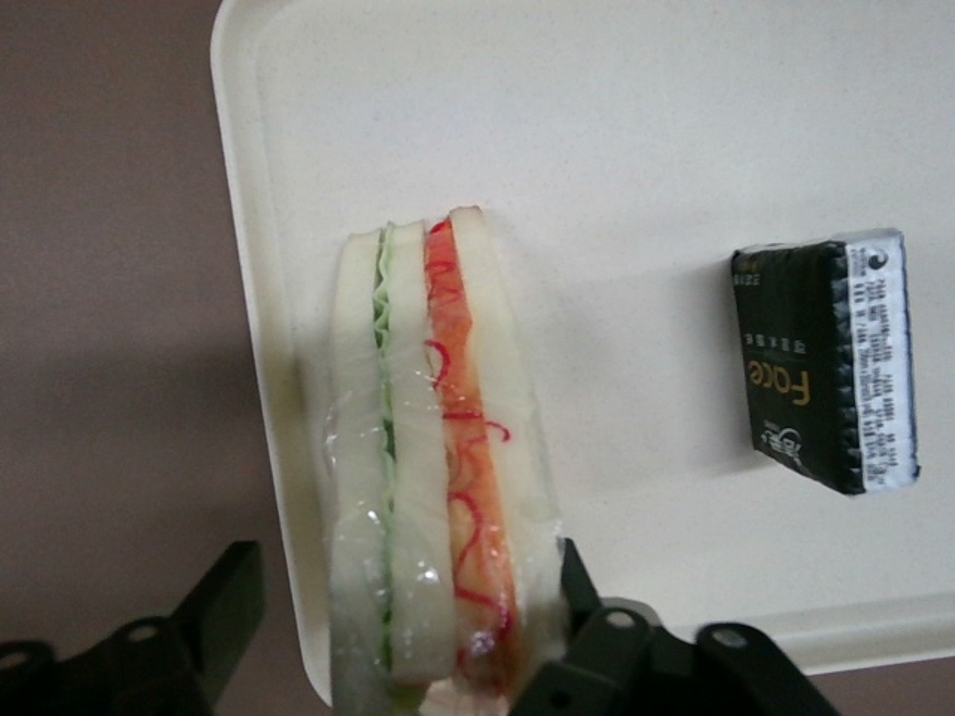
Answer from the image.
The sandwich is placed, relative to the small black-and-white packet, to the left in this shot.
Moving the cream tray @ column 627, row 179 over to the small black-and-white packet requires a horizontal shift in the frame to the right.
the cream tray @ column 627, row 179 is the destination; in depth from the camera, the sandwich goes farther
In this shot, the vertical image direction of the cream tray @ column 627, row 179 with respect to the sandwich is up.
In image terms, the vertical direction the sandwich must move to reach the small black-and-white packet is up.
